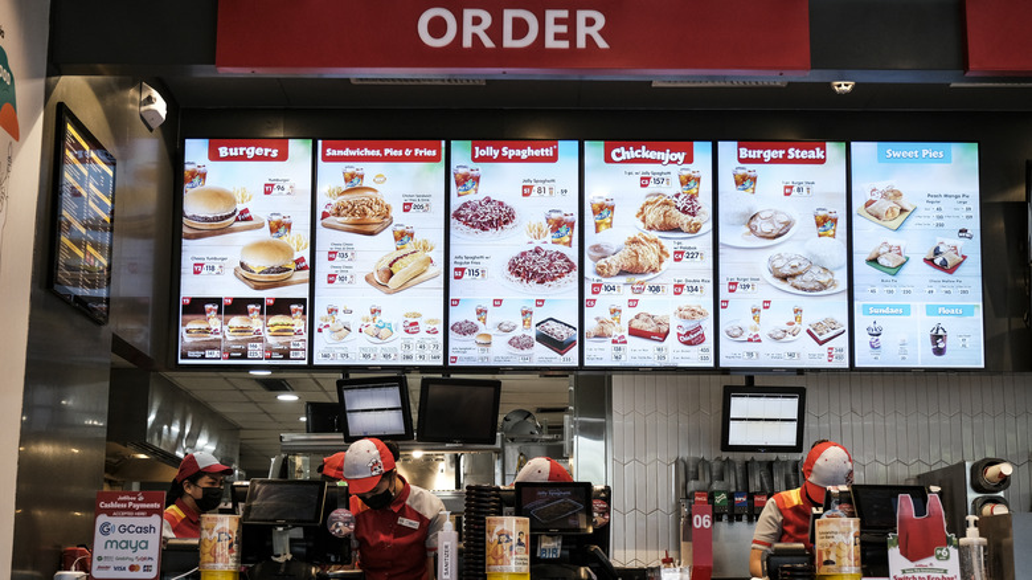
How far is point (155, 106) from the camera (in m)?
7.461
